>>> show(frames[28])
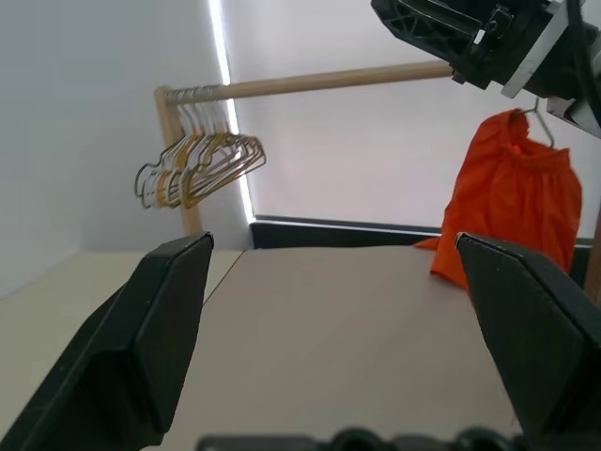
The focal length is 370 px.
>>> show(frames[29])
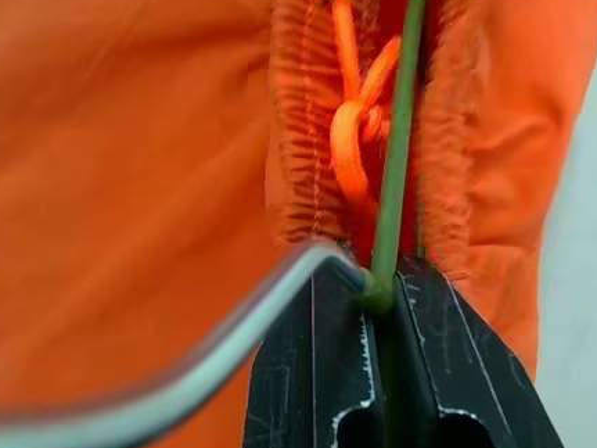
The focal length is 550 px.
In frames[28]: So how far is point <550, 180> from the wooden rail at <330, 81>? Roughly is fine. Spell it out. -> Four hundred twenty millimetres.
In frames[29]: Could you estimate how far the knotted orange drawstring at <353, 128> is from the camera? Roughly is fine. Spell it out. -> Ninety-nine millimetres.
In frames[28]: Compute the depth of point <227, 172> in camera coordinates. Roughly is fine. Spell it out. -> Eight hundred two millimetres.
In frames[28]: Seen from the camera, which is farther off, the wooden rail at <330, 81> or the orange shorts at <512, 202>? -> The wooden rail.
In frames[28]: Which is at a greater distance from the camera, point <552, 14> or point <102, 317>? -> Point <552, 14>.
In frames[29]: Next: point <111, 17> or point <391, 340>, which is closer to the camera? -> Point <391, 340>.
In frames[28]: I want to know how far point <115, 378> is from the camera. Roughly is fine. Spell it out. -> Sixty-one millimetres.
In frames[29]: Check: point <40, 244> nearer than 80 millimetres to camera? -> No.
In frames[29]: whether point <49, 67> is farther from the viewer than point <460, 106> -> Yes.
